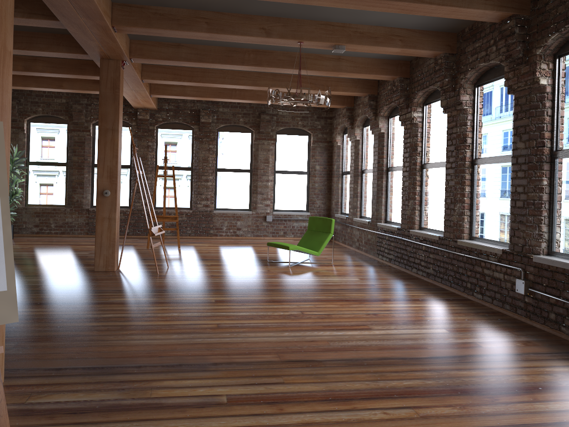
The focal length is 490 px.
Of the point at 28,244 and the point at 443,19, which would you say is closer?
the point at 443,19

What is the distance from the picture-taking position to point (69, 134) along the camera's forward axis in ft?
38.1

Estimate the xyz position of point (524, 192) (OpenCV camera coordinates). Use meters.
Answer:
(2.48, 0.02, 5.10)

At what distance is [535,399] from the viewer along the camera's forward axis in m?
3.10

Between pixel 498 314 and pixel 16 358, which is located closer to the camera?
pixel 16 358

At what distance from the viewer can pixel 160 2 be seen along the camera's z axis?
18.7 ft

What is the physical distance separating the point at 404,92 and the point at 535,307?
13.5 feet

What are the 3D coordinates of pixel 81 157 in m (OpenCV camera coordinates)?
(-4.80, -0.78, 11.67)

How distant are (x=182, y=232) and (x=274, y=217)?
2.31m

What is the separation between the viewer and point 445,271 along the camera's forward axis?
666 cm

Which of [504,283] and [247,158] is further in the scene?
[247,158]

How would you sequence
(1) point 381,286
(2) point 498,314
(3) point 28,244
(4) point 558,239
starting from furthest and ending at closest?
1. (3) point 28,244
2. (1) point 381,286
3. (2) point 498,314
4. (4) point 558,239

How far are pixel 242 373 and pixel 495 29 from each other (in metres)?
4.66

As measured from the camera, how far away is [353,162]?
10852 millimetres

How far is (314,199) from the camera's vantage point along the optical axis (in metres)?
12.6

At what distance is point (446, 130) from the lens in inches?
281

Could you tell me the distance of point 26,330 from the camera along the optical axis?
4.22 metres

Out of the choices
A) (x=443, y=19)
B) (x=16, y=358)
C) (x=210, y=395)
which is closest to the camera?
(x=210, y=395)

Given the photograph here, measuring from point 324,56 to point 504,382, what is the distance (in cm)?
555

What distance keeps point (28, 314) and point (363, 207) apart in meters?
7.25

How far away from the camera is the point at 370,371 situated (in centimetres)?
351

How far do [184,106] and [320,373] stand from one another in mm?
9585

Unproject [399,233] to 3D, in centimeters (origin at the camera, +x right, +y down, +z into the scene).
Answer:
(193, 72, 825)
